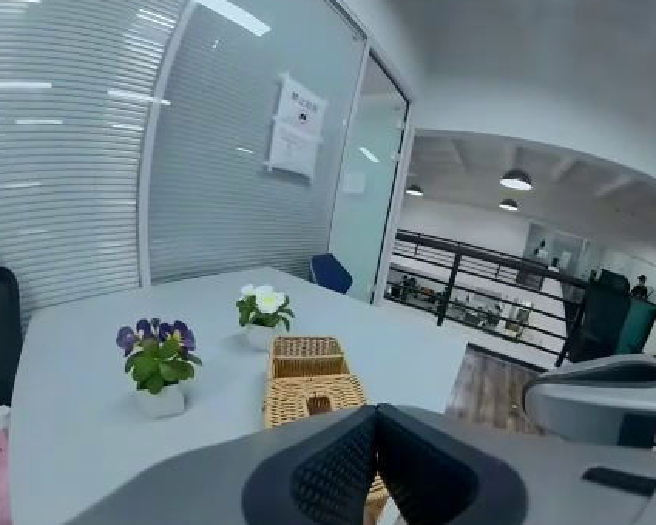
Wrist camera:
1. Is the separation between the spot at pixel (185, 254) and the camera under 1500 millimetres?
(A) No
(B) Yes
B
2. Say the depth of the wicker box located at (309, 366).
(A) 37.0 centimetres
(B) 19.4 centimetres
A
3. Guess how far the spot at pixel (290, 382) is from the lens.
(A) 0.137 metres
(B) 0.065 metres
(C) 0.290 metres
C
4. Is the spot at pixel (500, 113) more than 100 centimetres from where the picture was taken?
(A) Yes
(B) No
A
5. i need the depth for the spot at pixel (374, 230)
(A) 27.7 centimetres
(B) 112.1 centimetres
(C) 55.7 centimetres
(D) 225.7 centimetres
D
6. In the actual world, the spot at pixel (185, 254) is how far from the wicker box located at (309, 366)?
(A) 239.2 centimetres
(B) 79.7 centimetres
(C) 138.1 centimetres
B
